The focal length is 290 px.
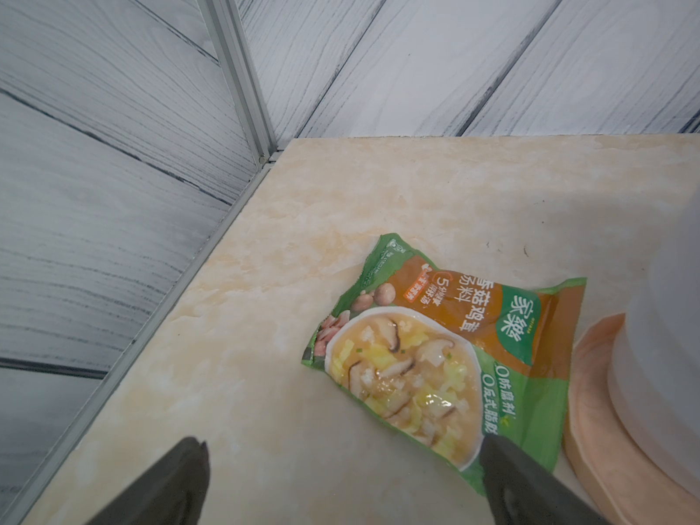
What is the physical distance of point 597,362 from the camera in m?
0.178

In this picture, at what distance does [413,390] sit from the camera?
166mm

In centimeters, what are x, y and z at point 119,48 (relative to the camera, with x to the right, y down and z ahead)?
(-21.0, -18.1, 26.6)

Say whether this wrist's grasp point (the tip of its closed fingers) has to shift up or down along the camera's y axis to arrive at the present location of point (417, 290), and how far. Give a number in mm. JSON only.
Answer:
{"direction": "up", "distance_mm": 36}

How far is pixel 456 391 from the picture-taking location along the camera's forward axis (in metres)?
0.163

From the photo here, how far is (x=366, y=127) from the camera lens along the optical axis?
1.333 feet

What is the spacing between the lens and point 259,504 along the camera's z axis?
149 millimetres

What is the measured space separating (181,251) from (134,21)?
8.14 inches

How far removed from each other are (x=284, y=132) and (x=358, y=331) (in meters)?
0.349

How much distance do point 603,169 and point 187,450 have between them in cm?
39.7

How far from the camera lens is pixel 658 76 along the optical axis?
0.306 metres

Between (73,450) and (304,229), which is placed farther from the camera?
(304,229)

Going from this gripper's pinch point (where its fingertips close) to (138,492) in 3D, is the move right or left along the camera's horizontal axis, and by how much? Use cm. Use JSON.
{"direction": "left", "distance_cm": 4.4}

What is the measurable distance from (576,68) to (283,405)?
1.320 ft

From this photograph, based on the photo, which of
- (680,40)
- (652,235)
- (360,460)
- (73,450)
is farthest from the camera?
(680,40)

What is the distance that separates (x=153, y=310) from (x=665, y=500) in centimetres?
37.7

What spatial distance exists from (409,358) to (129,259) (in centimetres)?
27.2

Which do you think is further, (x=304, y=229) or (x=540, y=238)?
(x=304, y=229)

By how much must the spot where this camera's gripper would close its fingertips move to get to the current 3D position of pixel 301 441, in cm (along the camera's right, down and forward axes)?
(-2.4, 4.4, 7.5)

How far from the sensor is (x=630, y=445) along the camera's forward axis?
145 mm

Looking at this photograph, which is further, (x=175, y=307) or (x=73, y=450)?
(x=175, y=307)

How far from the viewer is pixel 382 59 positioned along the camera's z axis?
352 mm

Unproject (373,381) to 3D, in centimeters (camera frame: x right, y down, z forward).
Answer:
(1.4, 6.7, 17.3)

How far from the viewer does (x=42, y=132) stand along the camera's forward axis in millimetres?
216

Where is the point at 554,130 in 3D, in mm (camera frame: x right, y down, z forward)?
(227, -137, 348)

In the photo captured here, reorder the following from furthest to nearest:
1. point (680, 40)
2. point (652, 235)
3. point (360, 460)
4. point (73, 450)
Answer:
point (680, 40), point (652, 235), point (73, 450), point (360, 460)

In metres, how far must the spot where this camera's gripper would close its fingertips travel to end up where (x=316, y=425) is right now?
0.089
